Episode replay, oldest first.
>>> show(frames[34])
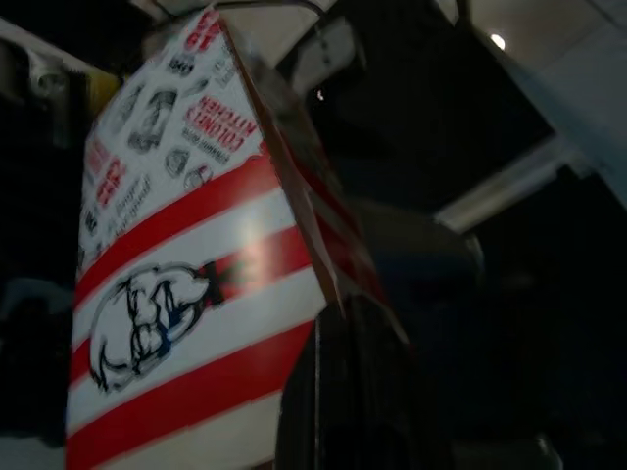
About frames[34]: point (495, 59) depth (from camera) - 885 mm
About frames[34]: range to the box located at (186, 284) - 127 mm
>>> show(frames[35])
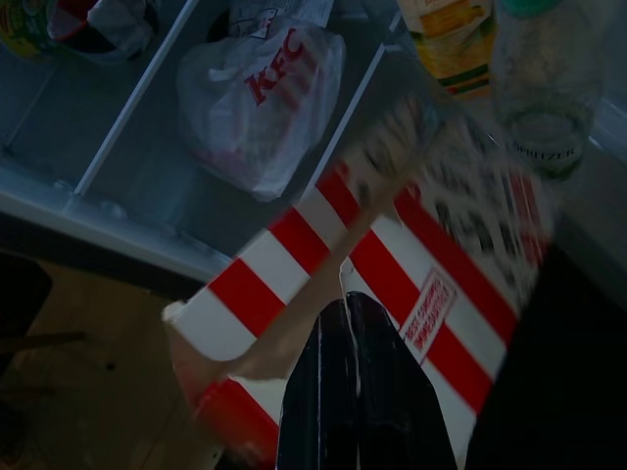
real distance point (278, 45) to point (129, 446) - 883 mm
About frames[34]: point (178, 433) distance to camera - 112 mm
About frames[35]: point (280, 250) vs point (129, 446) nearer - point (280, 250)
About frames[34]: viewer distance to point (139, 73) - 186 mm
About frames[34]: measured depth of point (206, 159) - 143 mm
